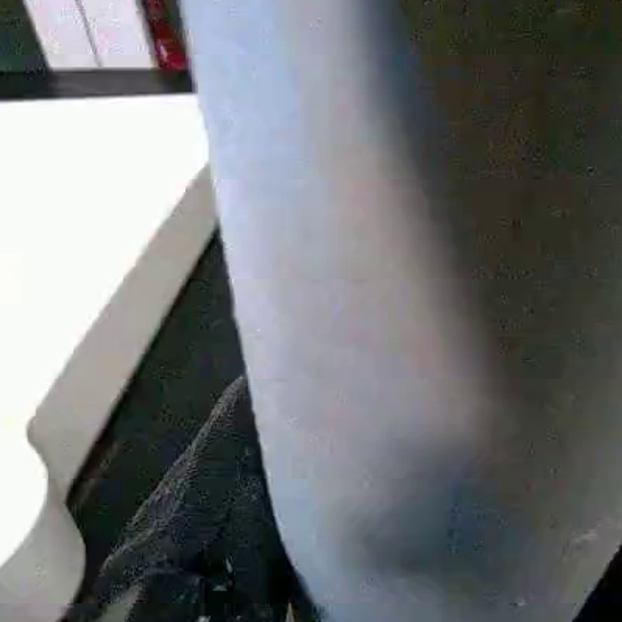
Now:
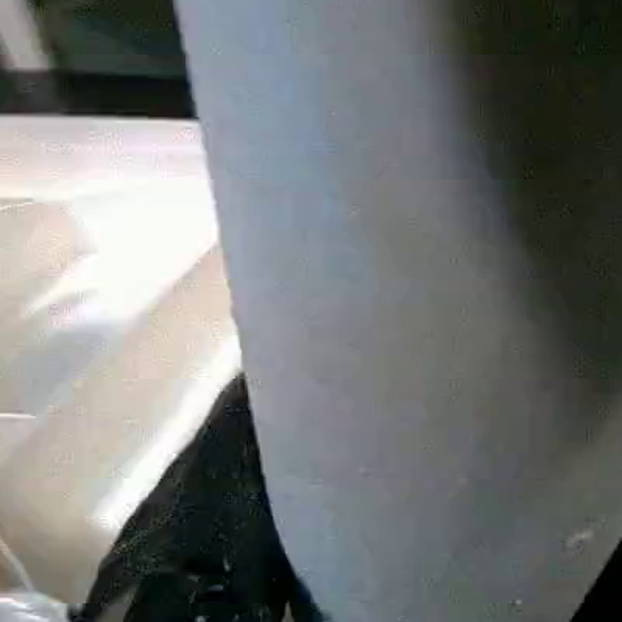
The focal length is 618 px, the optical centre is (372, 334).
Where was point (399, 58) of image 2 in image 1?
out of view
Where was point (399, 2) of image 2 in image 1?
out of view
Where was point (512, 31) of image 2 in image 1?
on the gripper
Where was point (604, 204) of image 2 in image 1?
on the gripper
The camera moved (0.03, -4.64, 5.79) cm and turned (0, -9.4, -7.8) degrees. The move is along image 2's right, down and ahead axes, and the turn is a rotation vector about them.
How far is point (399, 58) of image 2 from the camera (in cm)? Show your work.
Match in image 1: out of view, so can't triangulate
Depth ≈ 3.5 cm
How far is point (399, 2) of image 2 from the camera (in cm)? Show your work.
Match in image 1: out of view, so can't triangulate
Depth ≈ 3.4 cm
